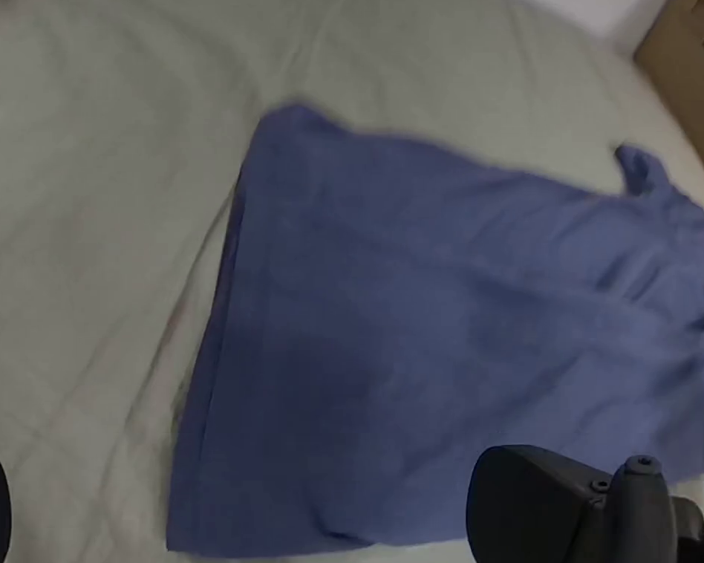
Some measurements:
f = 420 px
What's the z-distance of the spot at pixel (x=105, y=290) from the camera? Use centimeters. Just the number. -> 20.0
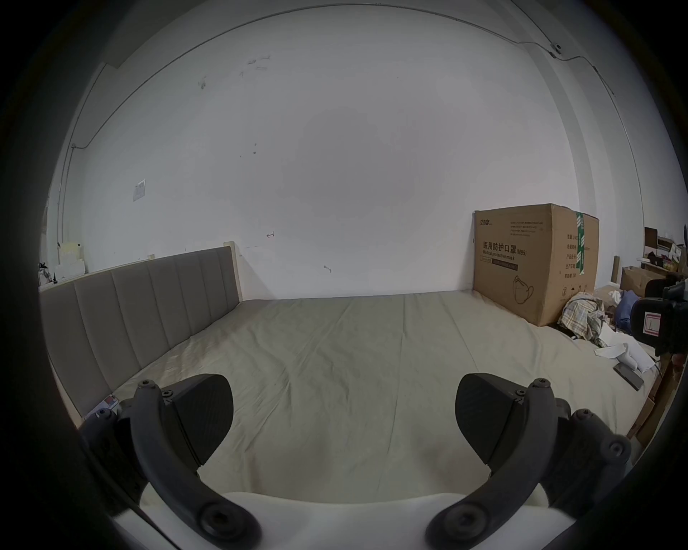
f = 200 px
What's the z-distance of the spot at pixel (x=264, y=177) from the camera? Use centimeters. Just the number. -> 106.7
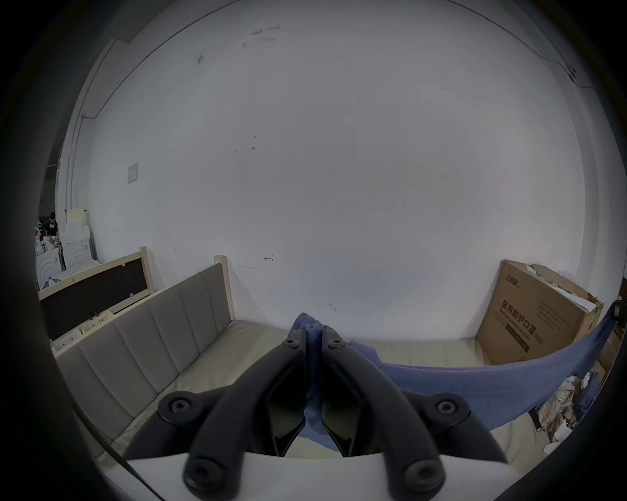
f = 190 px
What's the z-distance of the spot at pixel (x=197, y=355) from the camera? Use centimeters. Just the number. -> 65.8
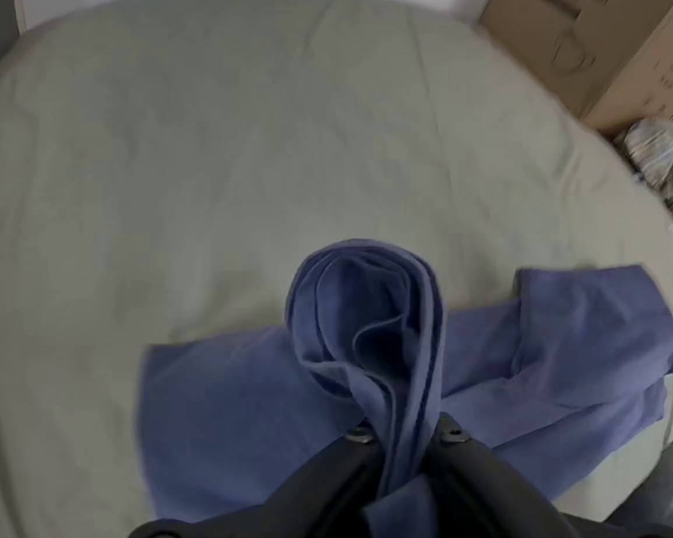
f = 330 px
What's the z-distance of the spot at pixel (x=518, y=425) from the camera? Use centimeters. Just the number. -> 18.1
